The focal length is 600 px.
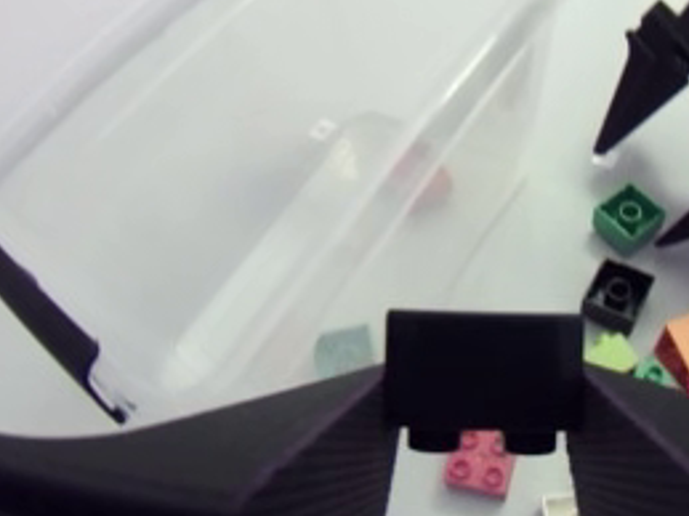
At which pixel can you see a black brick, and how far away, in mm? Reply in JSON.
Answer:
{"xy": [618, 296], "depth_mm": 306}

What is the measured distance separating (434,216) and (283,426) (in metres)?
0.199

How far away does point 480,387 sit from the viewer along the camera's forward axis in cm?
9.9

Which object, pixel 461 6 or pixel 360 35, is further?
pixel 360 35

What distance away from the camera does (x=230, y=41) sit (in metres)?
0.324

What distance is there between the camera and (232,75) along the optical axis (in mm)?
334

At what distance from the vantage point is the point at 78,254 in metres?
0.293

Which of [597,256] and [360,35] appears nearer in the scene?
[597,256]

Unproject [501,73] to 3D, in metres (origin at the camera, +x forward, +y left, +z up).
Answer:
(0.208, -0.056, 0.068)

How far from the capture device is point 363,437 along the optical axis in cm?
8.6

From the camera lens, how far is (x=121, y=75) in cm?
28.0

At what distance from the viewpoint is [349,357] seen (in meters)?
0.243

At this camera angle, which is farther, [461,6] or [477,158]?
[461,6]

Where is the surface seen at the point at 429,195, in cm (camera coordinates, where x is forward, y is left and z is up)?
(23.9, -3.4, 2.5)

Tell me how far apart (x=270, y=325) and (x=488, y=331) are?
0.074m

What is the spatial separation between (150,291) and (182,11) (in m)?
0.155

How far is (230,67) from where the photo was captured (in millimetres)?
332

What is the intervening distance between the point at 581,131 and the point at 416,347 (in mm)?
340
